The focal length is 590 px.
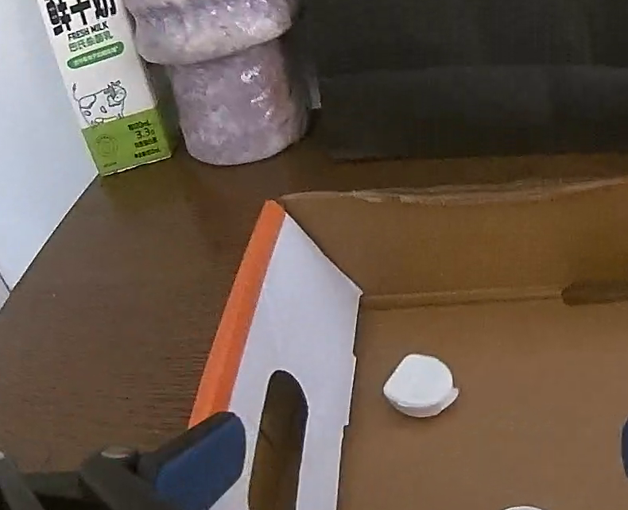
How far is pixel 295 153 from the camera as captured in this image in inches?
18.11

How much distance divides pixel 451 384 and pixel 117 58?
1.204 feet

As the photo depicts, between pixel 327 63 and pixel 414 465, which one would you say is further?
pixel 327 63

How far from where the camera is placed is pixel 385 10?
366 millimetres

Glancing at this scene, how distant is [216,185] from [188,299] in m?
0.125

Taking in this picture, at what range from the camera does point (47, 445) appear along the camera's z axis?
28.4 cm

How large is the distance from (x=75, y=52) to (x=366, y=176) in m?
0.260

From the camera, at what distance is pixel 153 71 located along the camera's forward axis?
0.468m

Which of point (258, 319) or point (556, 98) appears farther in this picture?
point (556, 98)

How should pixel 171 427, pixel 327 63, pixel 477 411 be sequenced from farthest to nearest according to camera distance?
pixel 327 63, pixel 171 427, pixel 477 411

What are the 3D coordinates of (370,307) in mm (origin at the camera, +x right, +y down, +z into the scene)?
(28, 27, 302)

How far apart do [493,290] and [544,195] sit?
2.41 inches

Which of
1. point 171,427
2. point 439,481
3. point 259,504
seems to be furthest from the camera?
point 171,427

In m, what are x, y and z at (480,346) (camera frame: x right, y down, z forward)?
(0.077, 0.043, 0.268)

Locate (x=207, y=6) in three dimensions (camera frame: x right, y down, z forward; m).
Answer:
(-0.078, -0.167, 0.376)

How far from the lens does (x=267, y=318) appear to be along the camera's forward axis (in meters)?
0.232

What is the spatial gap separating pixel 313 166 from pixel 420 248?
0.184 m

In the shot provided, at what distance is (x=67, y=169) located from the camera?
0.649m

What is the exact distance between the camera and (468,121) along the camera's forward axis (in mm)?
396

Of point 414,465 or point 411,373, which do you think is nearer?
point 414,465

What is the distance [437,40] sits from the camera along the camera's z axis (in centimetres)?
36.9

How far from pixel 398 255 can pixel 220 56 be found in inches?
8.72

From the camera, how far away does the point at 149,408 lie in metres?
0.289
